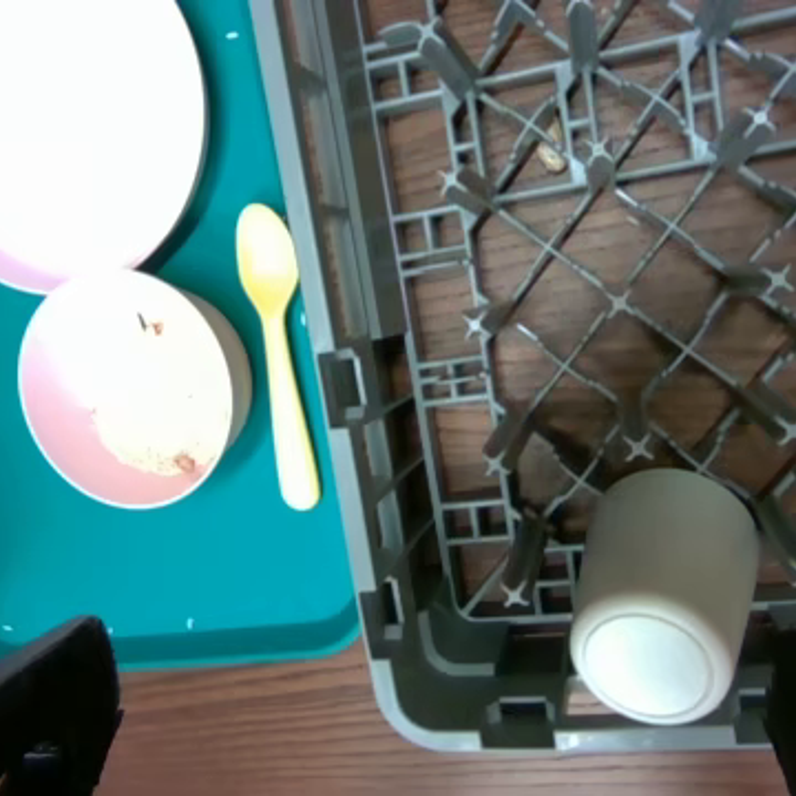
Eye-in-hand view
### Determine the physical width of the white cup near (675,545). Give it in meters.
0.062 m.

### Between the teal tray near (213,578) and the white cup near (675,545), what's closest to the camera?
The white cup.

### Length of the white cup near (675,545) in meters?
0.104 m.

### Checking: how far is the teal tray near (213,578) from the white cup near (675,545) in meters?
0.269 m.

